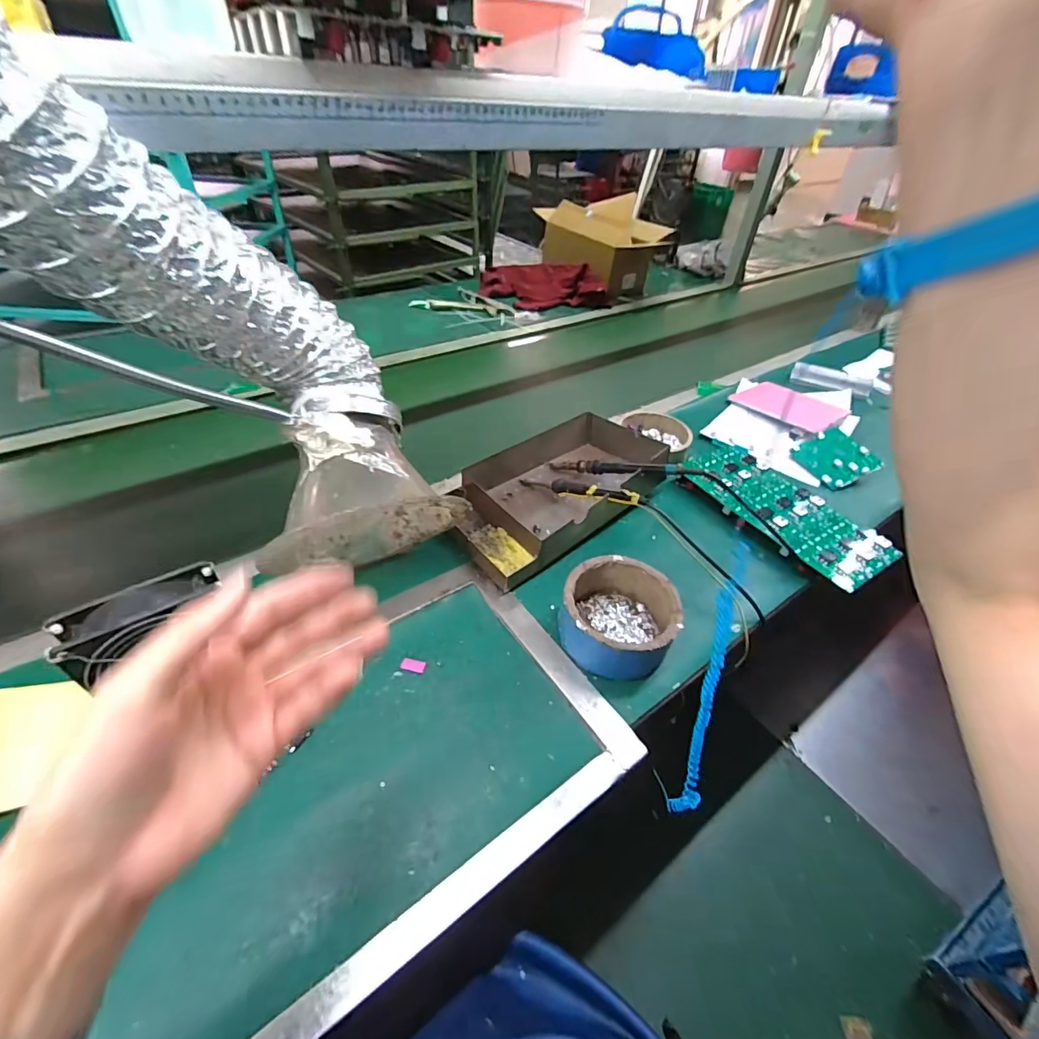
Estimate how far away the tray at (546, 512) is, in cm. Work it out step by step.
Opposite edges: (477, 567), (662, 443)
Real size ≈ 31.5 cm
Size in the image = √((662 − 477)² + (567 − 443)²) = 223 px
Focal length ≈ 470 px
Depth = focal length × real size ÷ size in the image = 470 × 31.5 ÷ 223 = 66.4 cm
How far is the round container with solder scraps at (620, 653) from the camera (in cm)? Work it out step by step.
Opposite edges: (557, 618), (684, 618)
Real size ≈ 13.8 cm
Size in the image = 684 − 557 = 127 px
Depth = focal length × real size ÷ size in the image = 470 × 13.8 ÷ 127 = 51.1 cm
